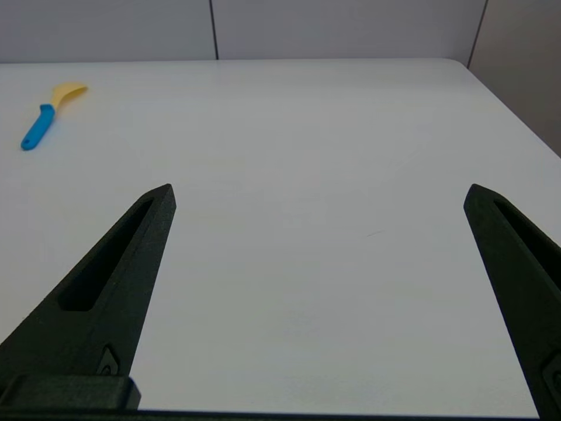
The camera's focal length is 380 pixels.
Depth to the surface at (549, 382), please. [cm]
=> 8.4 centimetres
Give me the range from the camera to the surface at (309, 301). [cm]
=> 28.1 centimetres
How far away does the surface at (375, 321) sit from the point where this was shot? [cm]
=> 26.6 centimetres
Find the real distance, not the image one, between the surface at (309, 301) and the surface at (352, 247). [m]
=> 0.065 metres
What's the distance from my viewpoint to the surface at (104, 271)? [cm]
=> 9.6 centimetres
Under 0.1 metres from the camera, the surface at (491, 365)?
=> No
